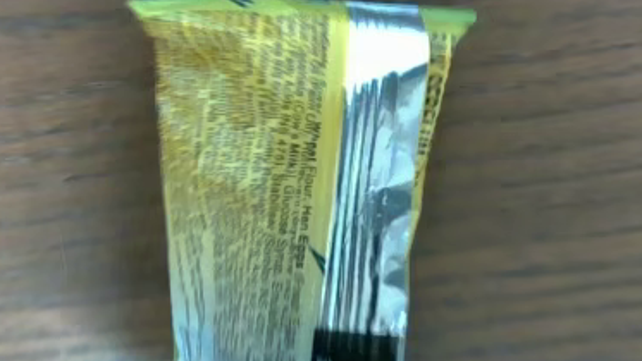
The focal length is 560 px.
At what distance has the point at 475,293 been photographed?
116mm

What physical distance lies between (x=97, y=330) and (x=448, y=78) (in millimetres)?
89

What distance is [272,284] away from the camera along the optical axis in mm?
84

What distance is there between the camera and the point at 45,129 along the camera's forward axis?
0.111m

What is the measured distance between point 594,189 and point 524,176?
0.048 feet

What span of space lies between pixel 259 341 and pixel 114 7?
7.2cm

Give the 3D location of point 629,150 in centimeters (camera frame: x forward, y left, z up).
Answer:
(11.5, -6.1, 0.6)

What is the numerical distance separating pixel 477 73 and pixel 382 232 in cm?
4.8

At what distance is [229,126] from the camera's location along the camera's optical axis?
85mm

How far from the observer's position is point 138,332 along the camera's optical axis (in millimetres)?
114

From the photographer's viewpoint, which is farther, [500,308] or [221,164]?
[500,308]

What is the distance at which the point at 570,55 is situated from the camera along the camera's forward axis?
0.374 feet

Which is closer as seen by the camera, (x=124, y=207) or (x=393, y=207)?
(x=393, y=207)

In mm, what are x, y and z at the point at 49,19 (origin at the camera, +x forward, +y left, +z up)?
(110, 55, 32)

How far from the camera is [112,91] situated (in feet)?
0.364

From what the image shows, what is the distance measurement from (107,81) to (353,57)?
5.7 centimetres

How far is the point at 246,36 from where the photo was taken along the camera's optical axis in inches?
3.25

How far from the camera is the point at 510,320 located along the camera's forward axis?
11.7 centimetres

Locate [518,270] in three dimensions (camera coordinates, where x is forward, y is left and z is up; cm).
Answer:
(11.6, -4.0, -1.8)

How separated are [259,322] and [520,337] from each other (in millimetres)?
60
